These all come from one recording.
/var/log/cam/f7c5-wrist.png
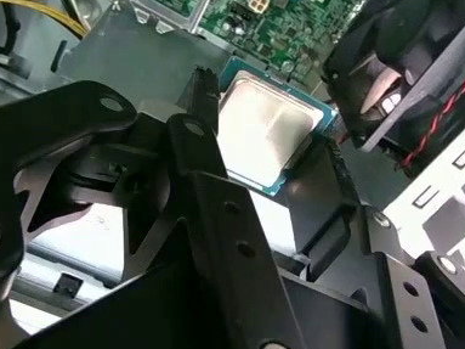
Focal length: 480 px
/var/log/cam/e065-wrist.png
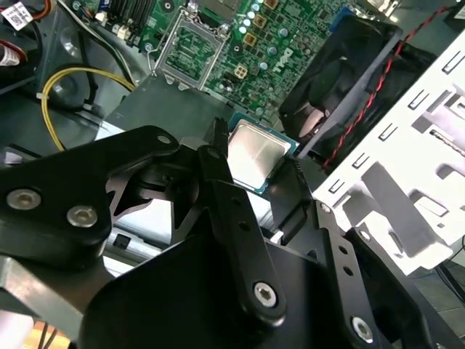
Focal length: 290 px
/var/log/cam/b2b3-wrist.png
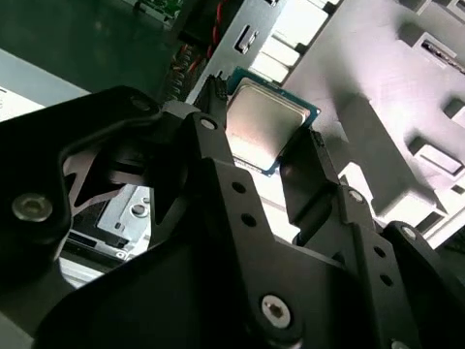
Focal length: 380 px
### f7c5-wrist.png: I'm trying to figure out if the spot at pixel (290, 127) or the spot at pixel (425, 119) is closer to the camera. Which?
the spot at pixel (290, 127)

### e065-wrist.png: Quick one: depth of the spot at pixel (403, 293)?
roughly 9.1 cm

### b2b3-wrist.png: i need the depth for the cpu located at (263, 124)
roughly 15.0 cm

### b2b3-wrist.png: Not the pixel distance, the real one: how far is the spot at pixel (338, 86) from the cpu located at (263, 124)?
roughly 21.5 cm

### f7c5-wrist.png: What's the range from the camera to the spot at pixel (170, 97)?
roughly 23.1 cm

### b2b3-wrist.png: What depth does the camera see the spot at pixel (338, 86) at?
roughly 33.8 cm

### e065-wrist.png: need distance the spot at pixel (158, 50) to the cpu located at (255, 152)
roughly 19.7 cm

